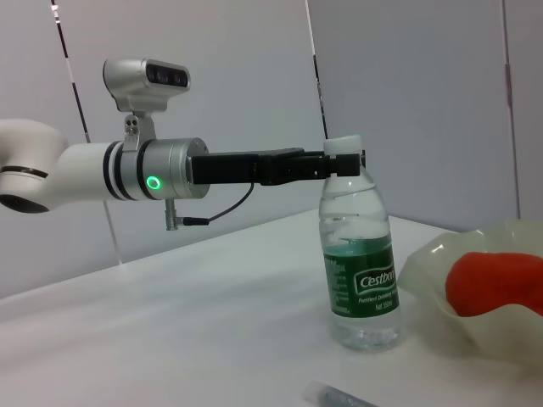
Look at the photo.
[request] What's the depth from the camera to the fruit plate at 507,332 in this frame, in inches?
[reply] 14.2 inches
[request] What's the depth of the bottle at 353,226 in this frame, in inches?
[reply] 16.1 inches
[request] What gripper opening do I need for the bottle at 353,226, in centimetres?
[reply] 5.4 centimetres
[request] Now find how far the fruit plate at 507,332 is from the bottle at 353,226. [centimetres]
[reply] 13.2 centimetres
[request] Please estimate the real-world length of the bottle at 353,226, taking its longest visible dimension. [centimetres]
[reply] 14.5 centimetres
